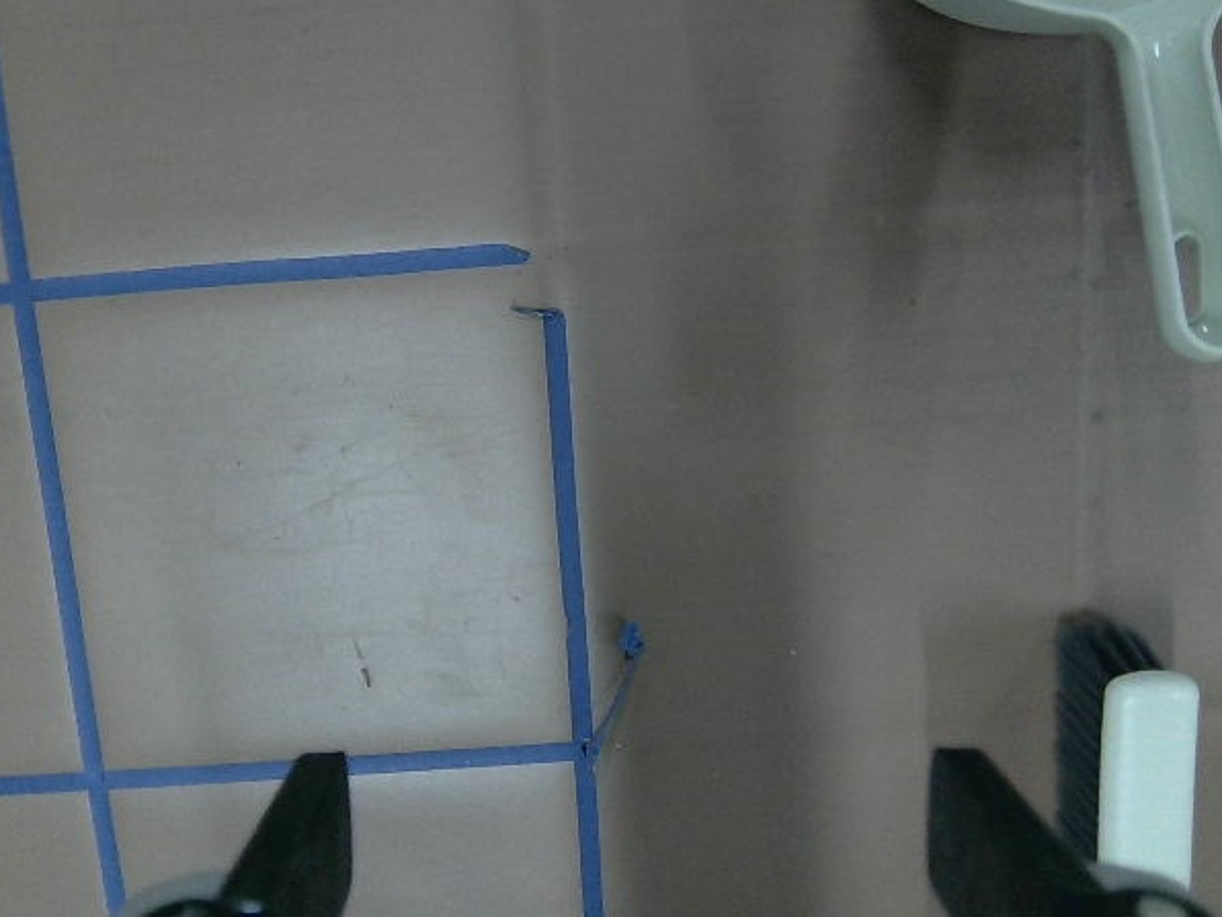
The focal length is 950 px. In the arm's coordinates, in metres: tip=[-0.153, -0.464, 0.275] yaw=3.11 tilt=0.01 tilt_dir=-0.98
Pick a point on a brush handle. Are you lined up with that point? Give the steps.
Brush handle: pixel (1149, 721)
Where the gripper would land: (609, 488)
Offset right in the image ≈ 0.221 m
Offset up in the image ≈ -0.093 m
Image right, in the arm's axes = (cos(yaw), sin(yaw)) = (cos(3.11), sin(3.11)) = (-1.000, 0.032)
Image up, in the arm's axes = (-sin(yaw), cos(yaw)) = (-0.032, -1.000)
Move = offset right * image right + offset up * image up = 0.221 * (-1.000, 0.032) + (-0.093) * (-0.032, -1.000) = (-0.218, 0.100) m
New position = tip + move = (-0.153, -0.464) + (-0.218, 0.100) = (-0.371, -0.364) m
Distance to move = sqrt((-0.218)^2 + 0.100^2) = 0.240 m
Lined up (within 0.02 m)? 0.240 >= 0.02, so no
